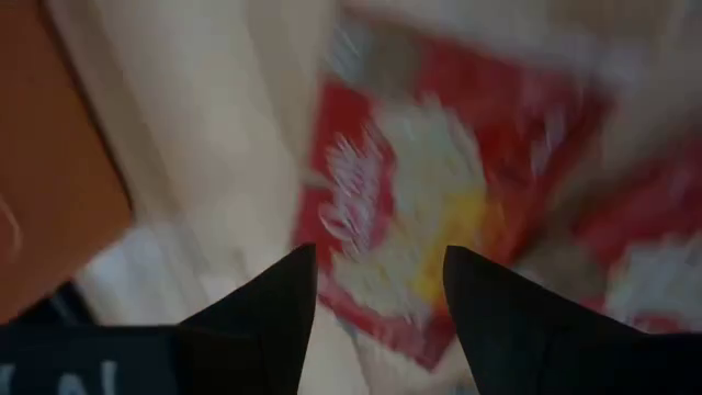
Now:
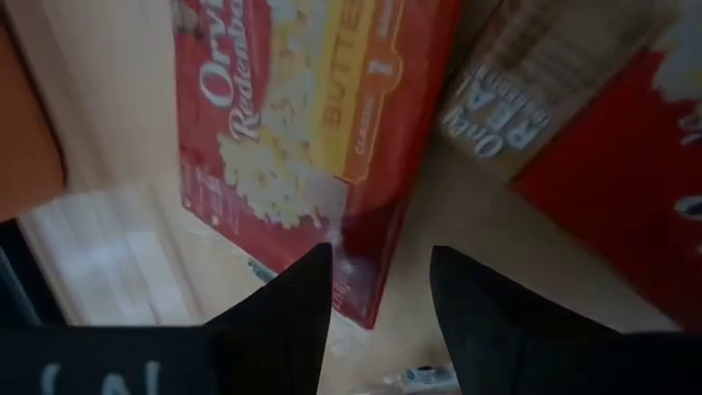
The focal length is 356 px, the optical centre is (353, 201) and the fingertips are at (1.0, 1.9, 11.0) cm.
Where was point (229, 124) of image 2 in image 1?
[343, 249]
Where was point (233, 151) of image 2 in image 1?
[345, 267]
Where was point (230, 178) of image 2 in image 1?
[339, 280]
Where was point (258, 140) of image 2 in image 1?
[368, 266]
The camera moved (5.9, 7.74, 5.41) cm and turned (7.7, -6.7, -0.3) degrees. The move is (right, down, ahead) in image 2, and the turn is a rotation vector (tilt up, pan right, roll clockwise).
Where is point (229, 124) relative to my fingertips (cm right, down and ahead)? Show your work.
Match in image 1: (343, 249)
Lens distortion: small
Without the rotation = (343, 249) rotated by (-7.7, 6.7, 0.3) degrees = (385, 299)
Shift in y = 299 - 124 = 175 px
Pixels from centre = 299 - 201 = 98 px
Depth = (focal length · move down - pixels from centre · move ahead) / shift = (356 · 7.74 - 98 · 5.41) / 175 = (2755.44 - 530.18) / 175 = 2225.26 / 175 = 12.7 cm
Right of the camera = (x - centre x) · depth / focal length = (229 - 353) · 12.7 / 356 = -4.4 cm
Down from the camera = (y - centre y) · depth / focal length = (124 - 201) · 12.7 / 356 = -2.7 cm
Offset = (right, down, depth) - fingertips = (-4.4, -2.7, 12.7) - (1.0, 1.9, 11.0) = (-5.4, -4.6, 1.7) cm
Between the fingers? no
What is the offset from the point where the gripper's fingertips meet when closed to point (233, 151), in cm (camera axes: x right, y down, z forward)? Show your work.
Match in image 1: (345, 267)
Lens distortion: small
Without the rotation = (345, 267) rotated by (-7.7, 6.7, 0.3) degrees = (387, 319)
Shift in y = 319 - 151 = 168 px
Pixels from centre = 319 - 201 = 118 px
Depth = (focal length · move down - pixels from centre · move ahead) / shift = (356 · 7.74 - 118 · 5.41) / 168 = (2755.44 - 638.38) / 168 = 2117.06 / 168 = 12.6 cm
Right of the camera = (x - centre x) · depth / focal length = (233 - 353) · 12.6 / 356 = -4.2 cm
Down from the camera = (y - centre y) · depth / focal length = (151 - 201) · 12.6 / 356 = -1.8 cm
Offset = (right, down, depth) - fingertips = (-4.2, -1.8, 12.6) - (1.0, 1.9, 11.0) = (-5.2, -3.7, 1.6) cm
Between the fingers? no
